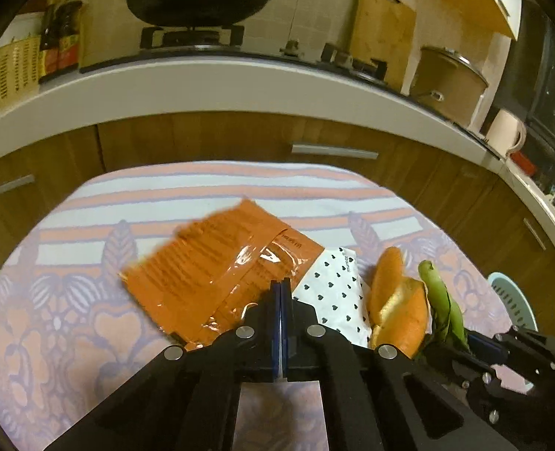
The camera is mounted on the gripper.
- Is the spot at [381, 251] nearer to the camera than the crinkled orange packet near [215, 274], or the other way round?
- The crinkled orange packet near [215, 274]
